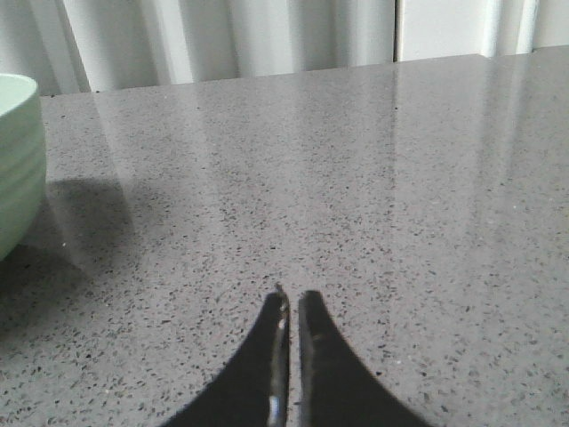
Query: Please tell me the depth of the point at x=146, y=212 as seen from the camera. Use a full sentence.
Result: The point at x=146, y=212 lies at roughly 0.31 m from the camera.
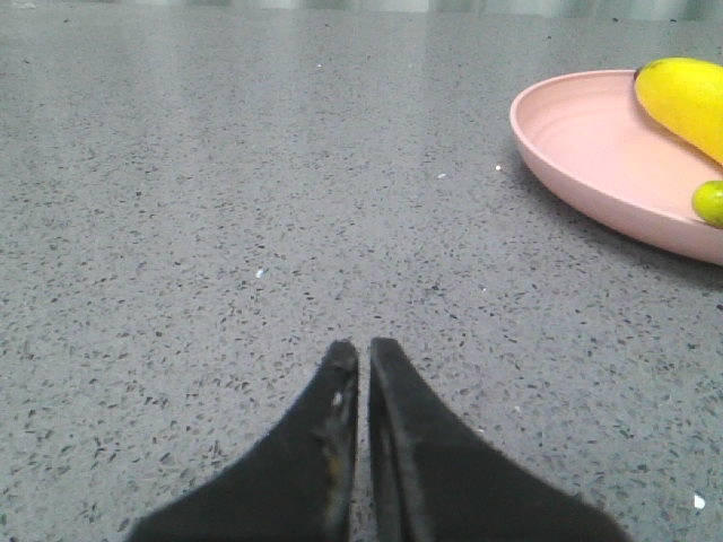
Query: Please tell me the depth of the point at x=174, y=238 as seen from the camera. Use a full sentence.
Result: The point at x=174, y=238 lies at roughly 0.24 m from the camera.
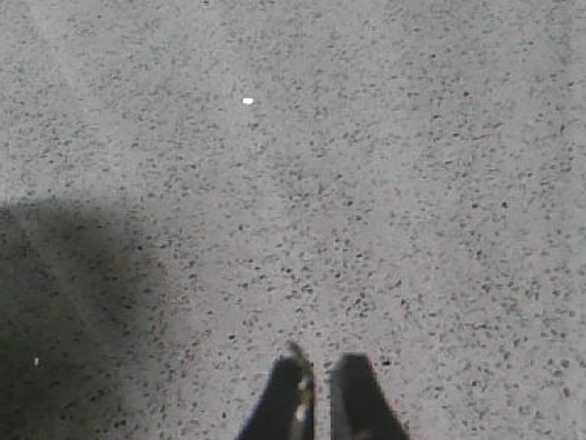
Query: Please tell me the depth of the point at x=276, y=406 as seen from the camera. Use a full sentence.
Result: The point at x=276, y=406 lies at roughly 0.09 m from the camera.
